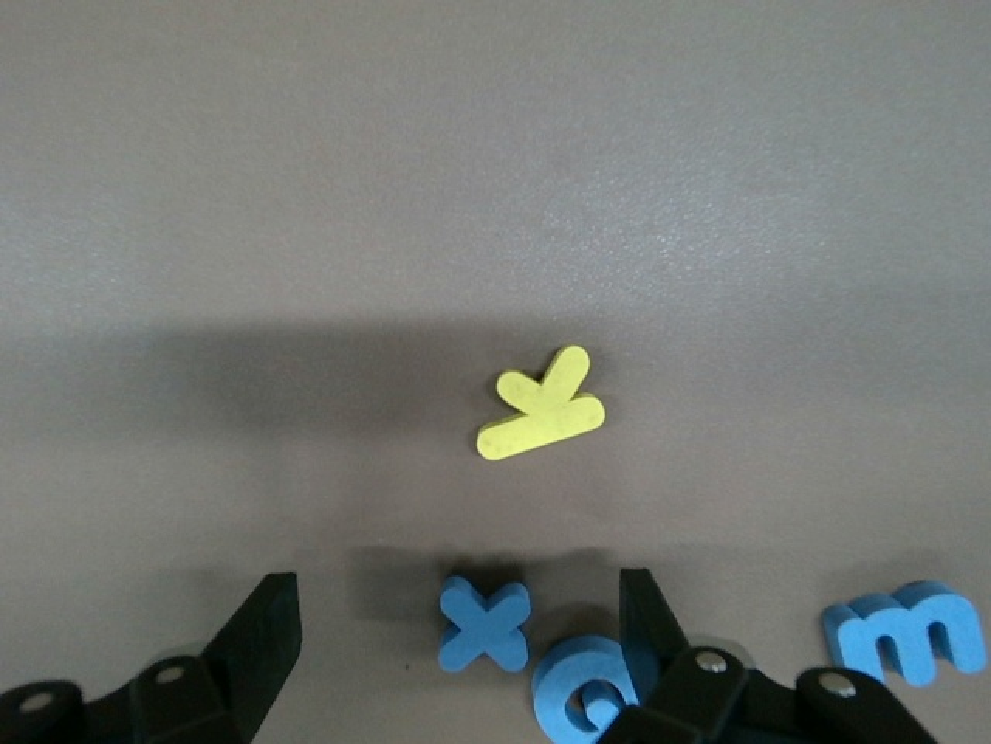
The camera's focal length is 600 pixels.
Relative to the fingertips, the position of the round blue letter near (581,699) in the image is lower.
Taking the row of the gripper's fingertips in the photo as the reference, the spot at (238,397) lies above it.
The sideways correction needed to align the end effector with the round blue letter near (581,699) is 3.4 cm to the right.
